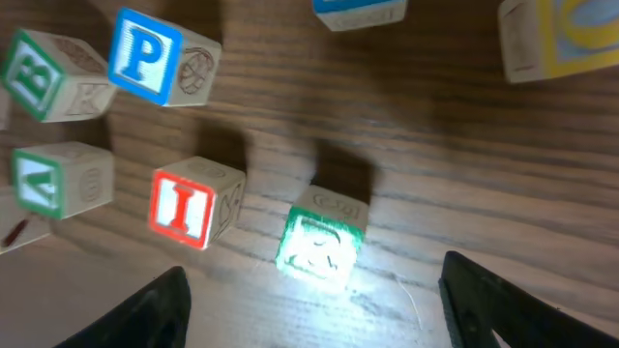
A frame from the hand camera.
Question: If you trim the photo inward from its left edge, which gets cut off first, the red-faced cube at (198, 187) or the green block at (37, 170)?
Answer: The green block.

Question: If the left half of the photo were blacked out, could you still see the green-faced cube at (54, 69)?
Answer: No.

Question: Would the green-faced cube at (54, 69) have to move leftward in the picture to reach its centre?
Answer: No.

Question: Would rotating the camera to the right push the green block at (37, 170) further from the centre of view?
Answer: Yes.

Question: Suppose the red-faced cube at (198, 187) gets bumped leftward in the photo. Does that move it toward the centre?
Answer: No.

